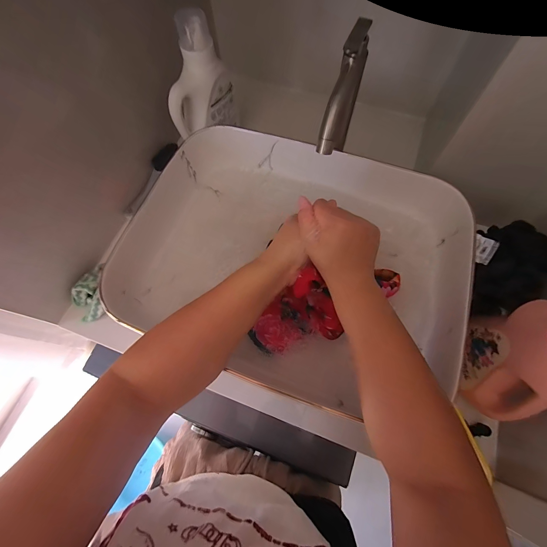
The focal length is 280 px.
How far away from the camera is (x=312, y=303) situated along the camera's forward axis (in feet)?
1.397

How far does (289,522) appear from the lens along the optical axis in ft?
0.991

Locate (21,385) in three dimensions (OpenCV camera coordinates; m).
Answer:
(-1.166, 0.516, 1.302)

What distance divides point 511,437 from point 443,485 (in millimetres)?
282

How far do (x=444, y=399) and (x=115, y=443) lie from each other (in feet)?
1.058

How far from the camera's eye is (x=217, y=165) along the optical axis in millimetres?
546

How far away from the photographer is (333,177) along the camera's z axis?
0.548 m

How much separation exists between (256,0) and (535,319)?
2.599 ft

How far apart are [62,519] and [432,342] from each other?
45.7cm

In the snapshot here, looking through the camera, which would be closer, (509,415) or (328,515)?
(509,415)

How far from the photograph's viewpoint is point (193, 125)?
0.552 metres

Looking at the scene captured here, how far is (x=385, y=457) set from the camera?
0.287 meters

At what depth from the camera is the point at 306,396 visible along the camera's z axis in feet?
1.373

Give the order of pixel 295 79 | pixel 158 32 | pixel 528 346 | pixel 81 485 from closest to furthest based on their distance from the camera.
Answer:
1. pixel 81 485
2. pixel 528 346
3. pixel 158 32
4. pixel 295 79

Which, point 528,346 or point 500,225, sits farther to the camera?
point 500,225

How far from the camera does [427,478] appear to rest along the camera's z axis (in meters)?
0.249

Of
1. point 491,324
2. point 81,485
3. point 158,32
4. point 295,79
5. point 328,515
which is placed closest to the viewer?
point 81,485

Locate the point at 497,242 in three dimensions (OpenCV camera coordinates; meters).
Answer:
(0.323, -0.044, 0.407)

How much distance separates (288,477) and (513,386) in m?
0.367

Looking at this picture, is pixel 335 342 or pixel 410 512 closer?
pixel 410 512

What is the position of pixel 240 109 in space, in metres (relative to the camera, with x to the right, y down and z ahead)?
(-0.088, -0.441, 0.757)

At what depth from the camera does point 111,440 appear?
0.263 meters

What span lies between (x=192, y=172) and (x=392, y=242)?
1.295 ft
